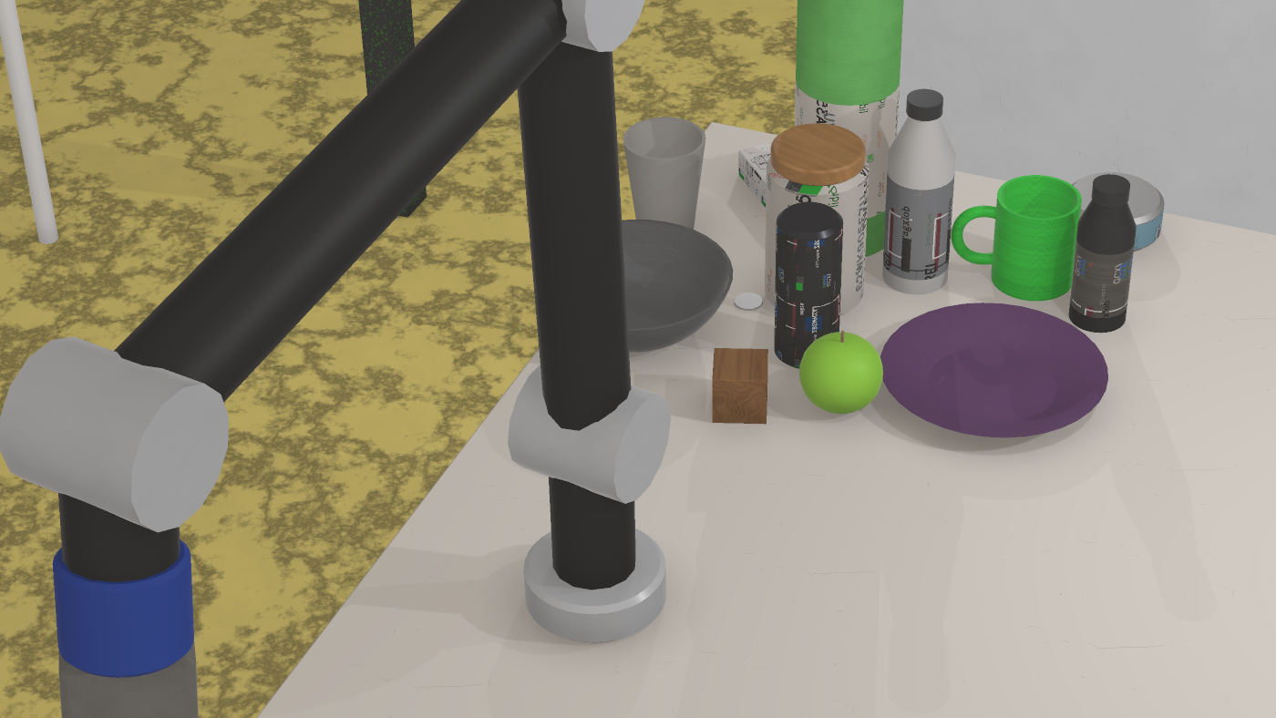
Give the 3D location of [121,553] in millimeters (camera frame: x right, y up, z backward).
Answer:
(-263, -99, -1293)

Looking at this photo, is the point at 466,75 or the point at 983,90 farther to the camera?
the point at 983,90

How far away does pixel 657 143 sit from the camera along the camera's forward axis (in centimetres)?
223.5

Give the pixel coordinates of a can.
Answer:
[807, 278]

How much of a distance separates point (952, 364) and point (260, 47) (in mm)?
2305

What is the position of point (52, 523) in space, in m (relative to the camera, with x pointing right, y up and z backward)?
(-0.732, -0.206, -3.173)

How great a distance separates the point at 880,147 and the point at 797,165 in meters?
0.126

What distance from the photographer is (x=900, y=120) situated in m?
2.731

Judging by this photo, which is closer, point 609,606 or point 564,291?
point 564,291

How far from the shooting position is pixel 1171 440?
1994mm

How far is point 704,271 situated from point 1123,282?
347 mm

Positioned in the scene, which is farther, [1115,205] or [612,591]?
[1115,205]

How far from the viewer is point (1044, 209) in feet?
7.130

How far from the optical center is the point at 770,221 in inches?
82.62

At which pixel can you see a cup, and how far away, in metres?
(664, 169), 2.175 metres

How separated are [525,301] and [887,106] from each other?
146.9 cm

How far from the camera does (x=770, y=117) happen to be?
393.7 centimetres

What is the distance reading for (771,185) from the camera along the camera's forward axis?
207.7cm

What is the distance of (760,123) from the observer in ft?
12.869
